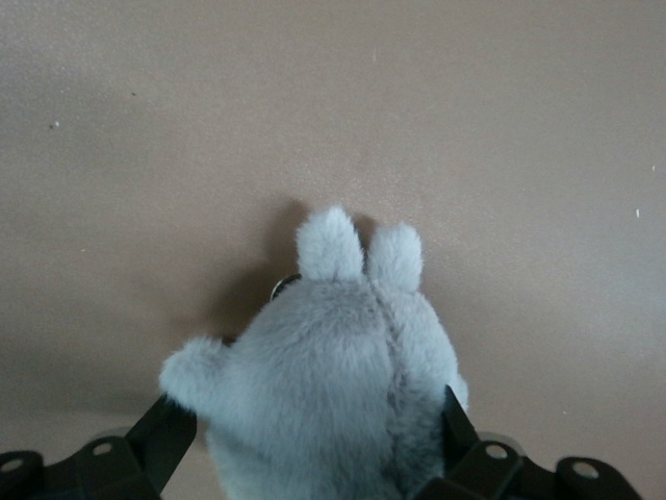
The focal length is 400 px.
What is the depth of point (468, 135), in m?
0.170
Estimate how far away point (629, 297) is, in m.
0.223
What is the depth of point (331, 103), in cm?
14.9
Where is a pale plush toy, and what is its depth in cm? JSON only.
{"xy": [323, 403], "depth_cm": 12.1}
